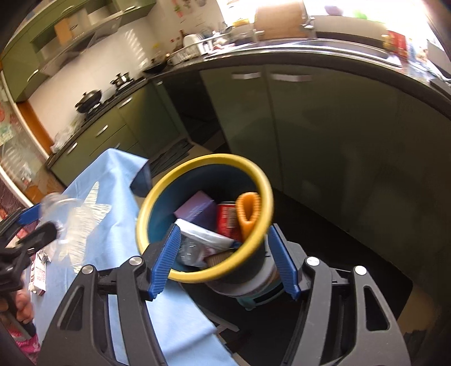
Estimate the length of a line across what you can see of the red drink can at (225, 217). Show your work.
Actual span: about 6.8 cm
Edge pixels: (222, 202), (230, 237)
Span in the image = sqrt((230 - 222)^2 + (237 - 202)^2) = 36 px
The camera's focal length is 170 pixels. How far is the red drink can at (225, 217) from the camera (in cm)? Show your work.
Depth = focal length * actual span / span in the image = 170 * 6.8 / 36 = 32.1 cm
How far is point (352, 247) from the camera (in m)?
0.61
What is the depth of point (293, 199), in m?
0.89
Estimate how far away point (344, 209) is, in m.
0.56
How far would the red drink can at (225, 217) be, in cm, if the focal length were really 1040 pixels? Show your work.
Depth = focal length * actual span / span in the image = 1040 * 6.8 / 36 = 196.4 cm
